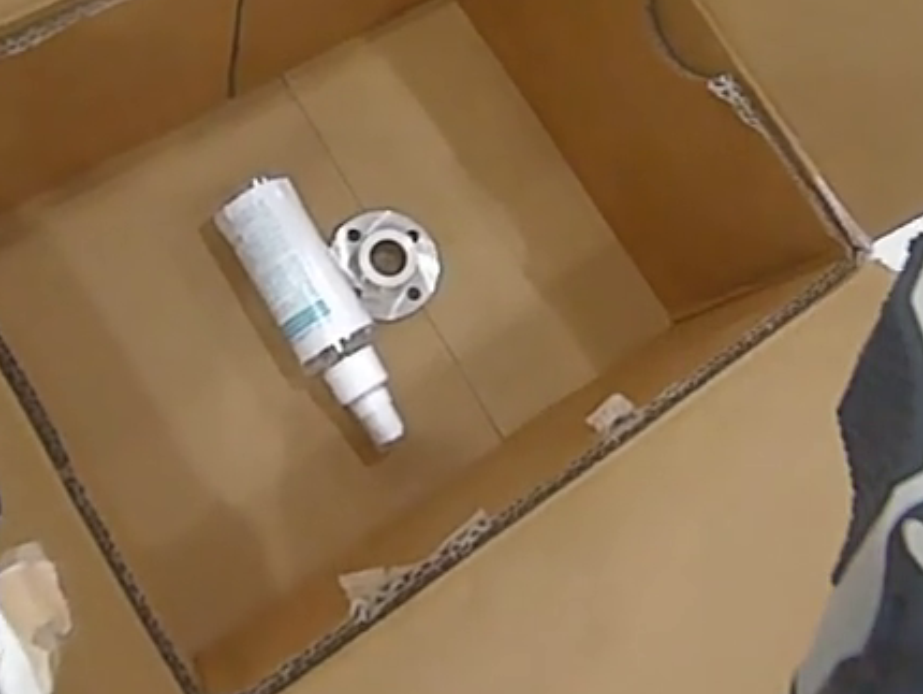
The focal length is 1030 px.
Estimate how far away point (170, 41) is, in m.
0.448
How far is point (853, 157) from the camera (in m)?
0.407
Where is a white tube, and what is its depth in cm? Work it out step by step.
Position in the image: (265, 220)
Edge pixels: (247, 190), (392, 441)
Size in the image = √((392 − 247)² + (441 − 190)²) = 290 px
Actual size ≈ 13.9 cm
Distance = focal length × actual size / size in the image = 1030 × 13.9 / 290 = 49.4 cm
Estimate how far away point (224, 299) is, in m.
0.525
